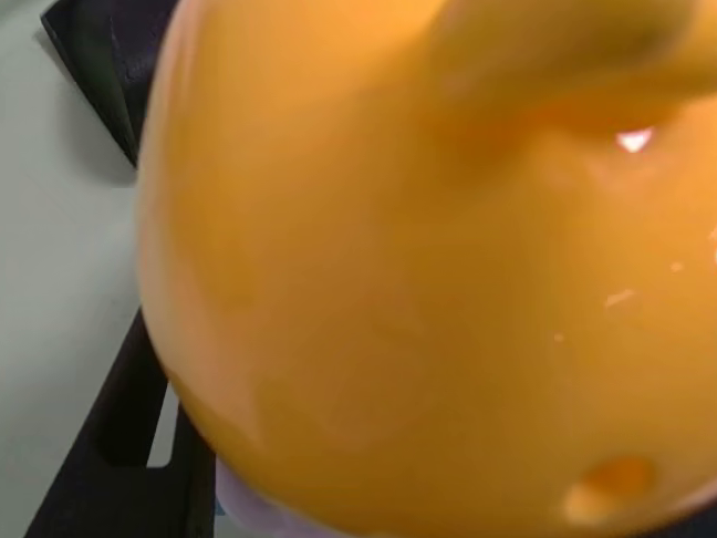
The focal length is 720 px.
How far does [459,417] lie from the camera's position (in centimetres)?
6.6

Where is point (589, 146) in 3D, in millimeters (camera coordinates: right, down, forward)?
(19, -10, 63)

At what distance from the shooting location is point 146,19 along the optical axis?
191 mm

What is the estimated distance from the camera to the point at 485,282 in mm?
63

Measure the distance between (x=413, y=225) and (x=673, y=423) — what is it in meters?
0.032

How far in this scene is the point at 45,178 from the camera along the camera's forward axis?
20.9 cm

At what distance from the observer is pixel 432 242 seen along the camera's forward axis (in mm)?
63

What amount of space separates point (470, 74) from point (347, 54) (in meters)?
0.012

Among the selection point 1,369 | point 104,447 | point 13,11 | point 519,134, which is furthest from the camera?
point 13,11

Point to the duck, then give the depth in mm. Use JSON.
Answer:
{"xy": [498, 236], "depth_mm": 63}

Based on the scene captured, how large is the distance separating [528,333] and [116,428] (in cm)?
5.6

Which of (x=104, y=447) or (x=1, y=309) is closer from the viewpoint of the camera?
(x=104, y=447)

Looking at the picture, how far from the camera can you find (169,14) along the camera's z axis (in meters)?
0.193

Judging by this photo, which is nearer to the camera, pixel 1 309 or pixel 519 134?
pixel 519 134

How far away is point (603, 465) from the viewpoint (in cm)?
7.0

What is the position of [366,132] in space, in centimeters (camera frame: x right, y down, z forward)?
(0.1, -1.2, 6.3)

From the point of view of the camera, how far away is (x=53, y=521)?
0.256 ft
